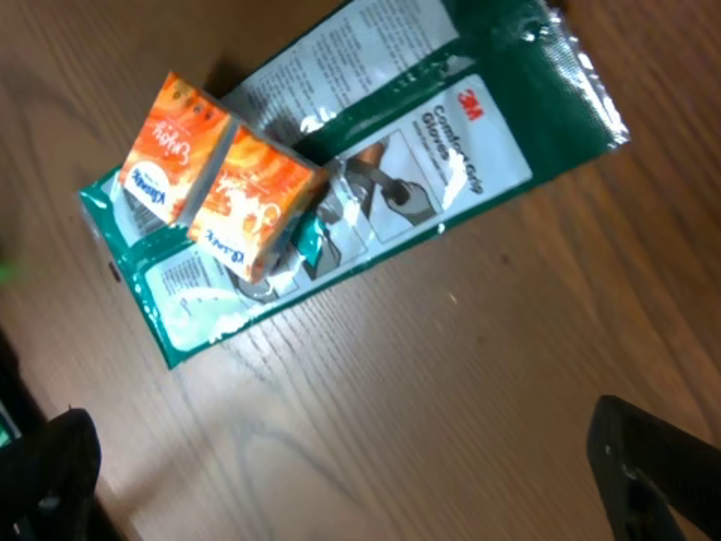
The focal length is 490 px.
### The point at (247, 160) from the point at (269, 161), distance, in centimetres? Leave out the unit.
1.3

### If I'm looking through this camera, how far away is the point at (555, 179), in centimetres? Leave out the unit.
25.5

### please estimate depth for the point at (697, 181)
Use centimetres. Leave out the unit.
23.9

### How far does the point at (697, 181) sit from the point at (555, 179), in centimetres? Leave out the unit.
6.3

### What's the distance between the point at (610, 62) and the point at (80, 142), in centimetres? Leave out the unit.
33.5

